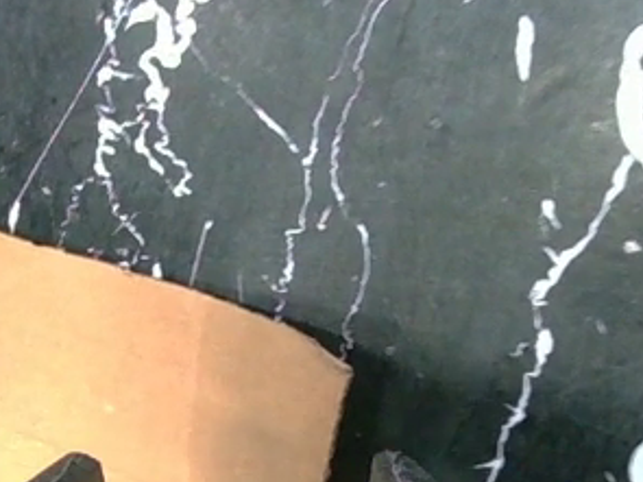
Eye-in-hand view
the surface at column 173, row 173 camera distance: 19.5 cm
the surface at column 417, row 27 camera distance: 17.4 cm
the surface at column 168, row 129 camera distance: 19.5 cm
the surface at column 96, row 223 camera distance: 20.3 cm
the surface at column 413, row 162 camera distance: 17.4 cm
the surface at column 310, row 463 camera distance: 18.2 cm
